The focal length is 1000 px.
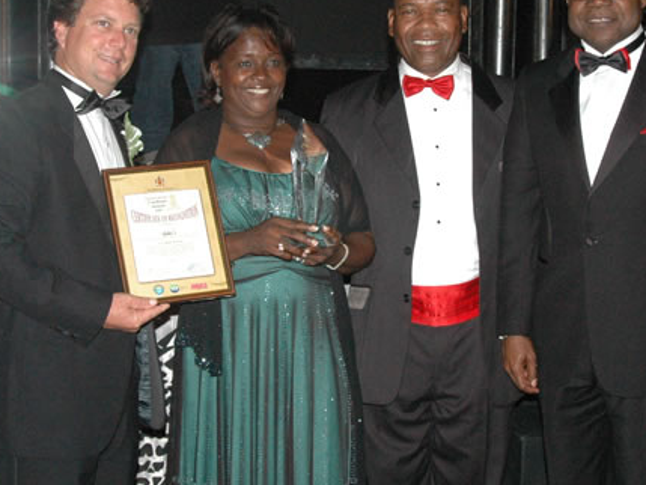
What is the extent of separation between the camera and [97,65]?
2.28 meters

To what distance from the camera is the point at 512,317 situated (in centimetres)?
272

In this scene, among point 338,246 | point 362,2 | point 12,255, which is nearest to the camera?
point 12,255

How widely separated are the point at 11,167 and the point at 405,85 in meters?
1.16

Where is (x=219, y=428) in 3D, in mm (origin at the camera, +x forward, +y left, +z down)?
(2621, 269, 483)

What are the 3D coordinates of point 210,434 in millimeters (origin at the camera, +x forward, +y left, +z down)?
(2627, 293, 499)

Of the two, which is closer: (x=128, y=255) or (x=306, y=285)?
(x=128, y=255)

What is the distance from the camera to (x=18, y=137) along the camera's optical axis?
7.02ft

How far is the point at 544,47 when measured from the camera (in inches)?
359

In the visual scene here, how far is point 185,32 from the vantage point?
5.13 m

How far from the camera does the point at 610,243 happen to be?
2.57 metres

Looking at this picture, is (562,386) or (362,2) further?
(362,2)

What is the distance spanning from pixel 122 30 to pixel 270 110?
48cm

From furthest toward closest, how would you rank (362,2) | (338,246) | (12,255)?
(362,2) > (338,246) > (12,255)

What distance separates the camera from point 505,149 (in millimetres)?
2745

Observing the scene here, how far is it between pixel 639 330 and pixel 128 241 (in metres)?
1.32

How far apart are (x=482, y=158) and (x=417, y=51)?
1.15ft

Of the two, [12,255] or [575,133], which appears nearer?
[12,255]

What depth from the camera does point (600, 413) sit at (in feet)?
8.77

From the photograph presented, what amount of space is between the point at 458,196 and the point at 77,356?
1.14 m

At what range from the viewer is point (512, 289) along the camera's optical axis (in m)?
2.72

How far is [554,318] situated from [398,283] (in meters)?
0.44

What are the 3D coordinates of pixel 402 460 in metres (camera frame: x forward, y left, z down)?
(2.85, -0.23, 0.62)
